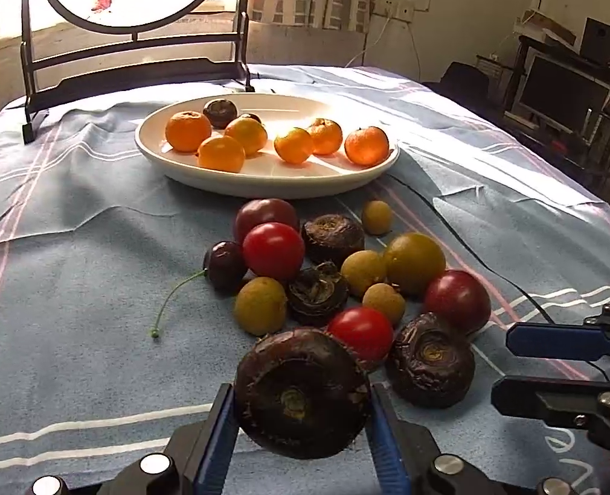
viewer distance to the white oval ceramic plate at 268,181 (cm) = 25.6
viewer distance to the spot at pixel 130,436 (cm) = 12.9
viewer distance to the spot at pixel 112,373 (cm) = 15.4
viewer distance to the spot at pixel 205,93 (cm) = 57.7
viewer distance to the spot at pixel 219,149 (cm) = 28.7
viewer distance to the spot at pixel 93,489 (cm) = 6.4
